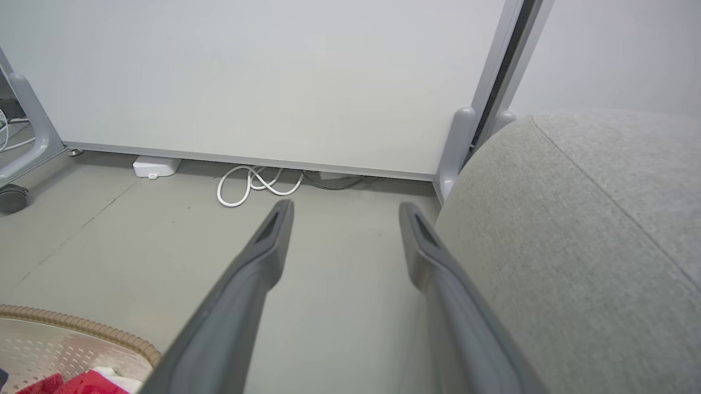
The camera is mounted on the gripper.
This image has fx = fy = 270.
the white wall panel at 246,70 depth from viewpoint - 50.9 centimetres
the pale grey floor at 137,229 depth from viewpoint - 54.0 centimetres
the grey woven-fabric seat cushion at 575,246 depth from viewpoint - 14.8 centimetres
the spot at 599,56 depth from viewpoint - 44.8 centimetres
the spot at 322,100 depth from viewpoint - 53.6 centimetres
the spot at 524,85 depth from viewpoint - 49.1 centimetres
